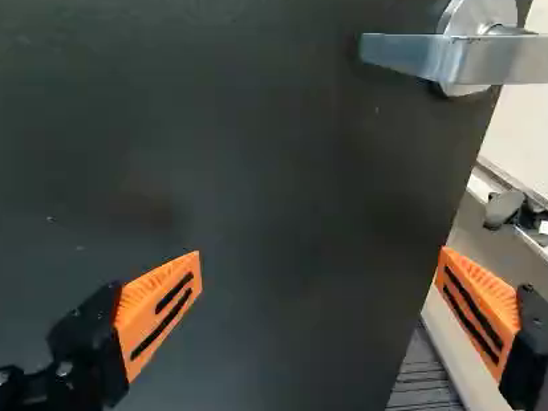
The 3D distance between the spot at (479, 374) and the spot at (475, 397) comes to 2.8 in.
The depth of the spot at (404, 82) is 8.3 in.
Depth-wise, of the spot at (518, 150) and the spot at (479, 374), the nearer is the spot at (518, 150).
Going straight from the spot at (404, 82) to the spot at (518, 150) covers 24.8 in.
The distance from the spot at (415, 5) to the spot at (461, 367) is 43.0 in.
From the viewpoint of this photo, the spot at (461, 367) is 36.9 in away.
